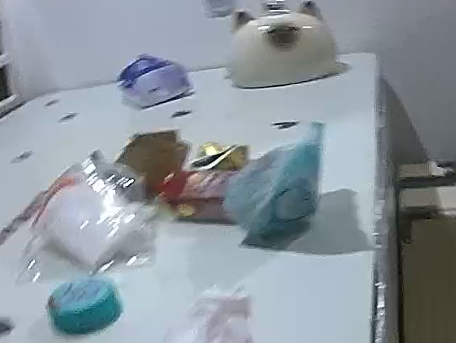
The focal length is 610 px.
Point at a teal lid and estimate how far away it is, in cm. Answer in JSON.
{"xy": [85, 306], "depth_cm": 38.5}
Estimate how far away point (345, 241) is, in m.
0.443
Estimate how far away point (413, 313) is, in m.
1.036
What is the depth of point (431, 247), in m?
0.971
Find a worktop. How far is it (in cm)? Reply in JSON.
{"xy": [314, 265], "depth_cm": 41.7}
